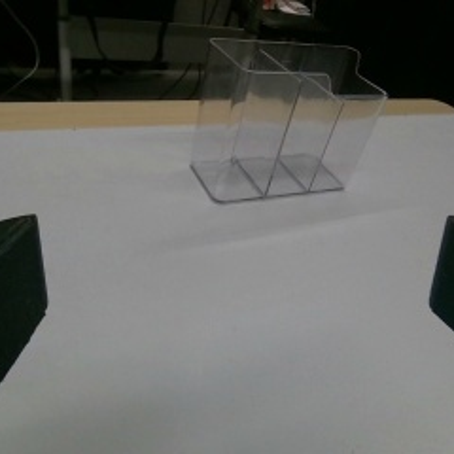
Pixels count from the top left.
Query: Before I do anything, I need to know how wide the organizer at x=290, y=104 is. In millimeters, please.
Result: Approx. 133 millimeters
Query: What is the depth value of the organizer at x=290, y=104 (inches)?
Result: Approx. 10.9 inches
